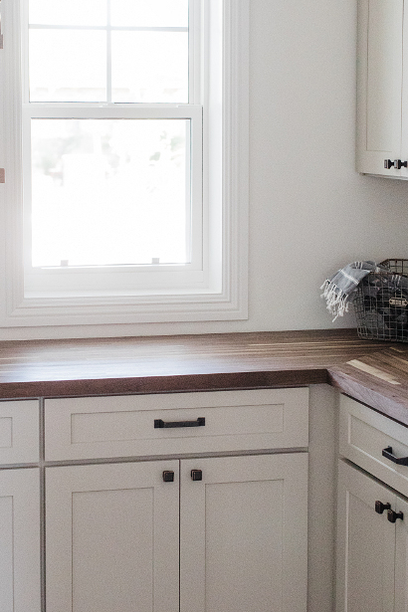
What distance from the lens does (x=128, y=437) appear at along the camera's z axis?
254cm

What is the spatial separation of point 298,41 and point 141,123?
1.78ft

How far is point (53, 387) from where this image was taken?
2462 mm

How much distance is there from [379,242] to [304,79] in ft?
1.86

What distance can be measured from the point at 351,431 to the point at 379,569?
0.35 m

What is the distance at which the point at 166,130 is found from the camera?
3134 millimetres

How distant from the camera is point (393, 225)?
10.5ft

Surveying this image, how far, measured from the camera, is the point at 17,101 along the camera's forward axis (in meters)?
2.88

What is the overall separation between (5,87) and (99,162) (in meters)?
0.39

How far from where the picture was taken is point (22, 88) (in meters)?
2.95

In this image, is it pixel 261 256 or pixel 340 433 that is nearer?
pixel 340 433

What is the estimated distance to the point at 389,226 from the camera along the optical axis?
3.20 meters

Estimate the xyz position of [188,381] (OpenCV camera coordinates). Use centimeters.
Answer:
(-4, 19, 254)

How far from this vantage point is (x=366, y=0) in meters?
3.01

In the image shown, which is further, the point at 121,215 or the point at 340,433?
the point at 121,215

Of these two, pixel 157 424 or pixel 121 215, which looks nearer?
pixel 157 424

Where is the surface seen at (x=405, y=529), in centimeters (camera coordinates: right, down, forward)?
(45, 50, 228)

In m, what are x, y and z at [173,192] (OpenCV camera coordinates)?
(-0.10, -0.36, 3.16)

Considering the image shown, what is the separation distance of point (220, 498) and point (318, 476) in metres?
0.27

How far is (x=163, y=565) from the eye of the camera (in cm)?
260

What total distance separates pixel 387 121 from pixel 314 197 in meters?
0.35
